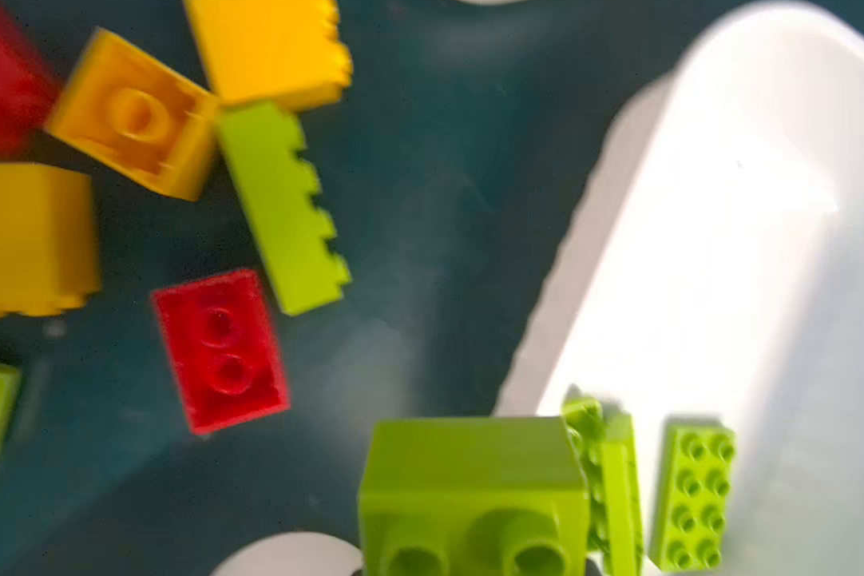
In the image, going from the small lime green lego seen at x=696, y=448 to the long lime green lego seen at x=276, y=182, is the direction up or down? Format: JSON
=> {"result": "up"}
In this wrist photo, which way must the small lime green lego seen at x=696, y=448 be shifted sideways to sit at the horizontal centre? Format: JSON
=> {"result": "left"}
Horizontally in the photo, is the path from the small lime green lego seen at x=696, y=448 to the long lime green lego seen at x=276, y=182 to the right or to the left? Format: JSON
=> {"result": "left"}
